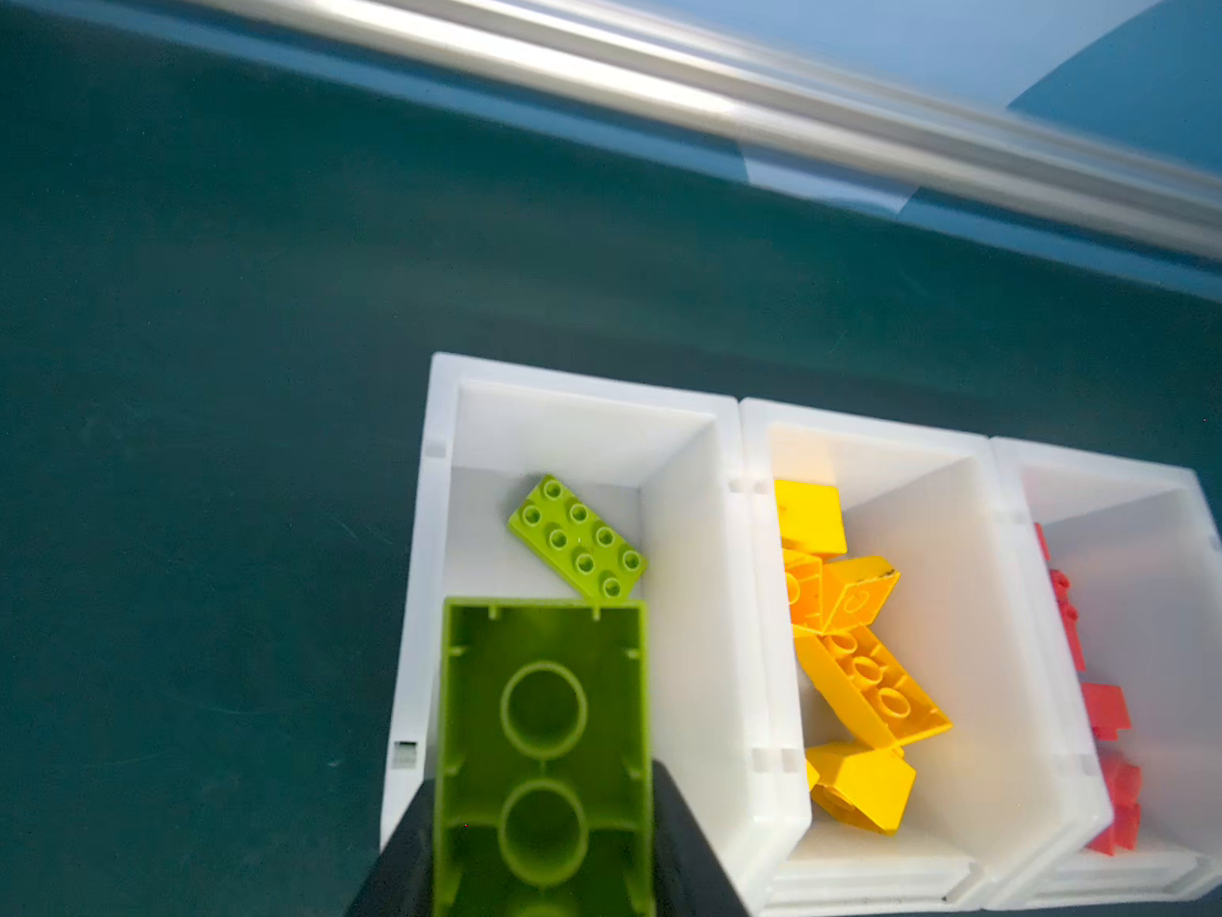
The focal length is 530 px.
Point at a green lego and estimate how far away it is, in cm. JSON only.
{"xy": [541, 803], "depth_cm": 7.6}
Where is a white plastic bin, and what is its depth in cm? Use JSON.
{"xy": [1138, 651], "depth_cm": 25.4}
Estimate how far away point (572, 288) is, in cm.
30.8
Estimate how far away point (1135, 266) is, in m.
0.41
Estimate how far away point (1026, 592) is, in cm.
21.2
